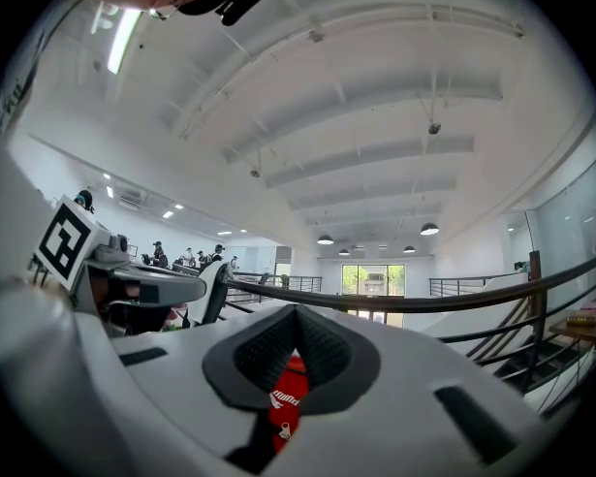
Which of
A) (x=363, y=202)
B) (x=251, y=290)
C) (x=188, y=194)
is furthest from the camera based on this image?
(x=363, y=202)

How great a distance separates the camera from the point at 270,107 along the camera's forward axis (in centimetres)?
199.1

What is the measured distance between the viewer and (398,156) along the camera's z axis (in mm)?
2635

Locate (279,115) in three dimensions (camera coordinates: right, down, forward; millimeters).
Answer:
(-329, -2248, 2174)

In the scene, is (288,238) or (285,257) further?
(285,257)

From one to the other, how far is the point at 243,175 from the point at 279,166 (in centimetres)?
104.4

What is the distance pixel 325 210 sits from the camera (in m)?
5.63

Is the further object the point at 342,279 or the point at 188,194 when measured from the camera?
the point at 342,279

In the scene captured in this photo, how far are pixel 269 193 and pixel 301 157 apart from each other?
177.0 cm

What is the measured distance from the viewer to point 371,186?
13.314 ft

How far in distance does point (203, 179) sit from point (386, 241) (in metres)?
7.27

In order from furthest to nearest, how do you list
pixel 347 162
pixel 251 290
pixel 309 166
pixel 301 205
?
pixel 301 205 > pixel 309 166 > pixel 347 162 > pixel 251 290

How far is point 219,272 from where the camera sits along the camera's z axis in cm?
100.3

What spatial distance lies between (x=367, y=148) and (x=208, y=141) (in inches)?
143.89

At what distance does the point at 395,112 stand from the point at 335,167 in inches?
71.20

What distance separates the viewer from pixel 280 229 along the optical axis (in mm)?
5206

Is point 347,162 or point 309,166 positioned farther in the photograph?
point 309,166

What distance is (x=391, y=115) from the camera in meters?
1.89

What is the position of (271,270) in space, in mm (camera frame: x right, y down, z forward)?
(-1174, 1423, 6427)

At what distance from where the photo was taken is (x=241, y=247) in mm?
7046

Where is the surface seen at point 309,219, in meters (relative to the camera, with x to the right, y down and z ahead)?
(0.519, -0.842, 6.421)

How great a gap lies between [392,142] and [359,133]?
31.80 inches

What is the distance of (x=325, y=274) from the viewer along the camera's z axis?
7.88 metres
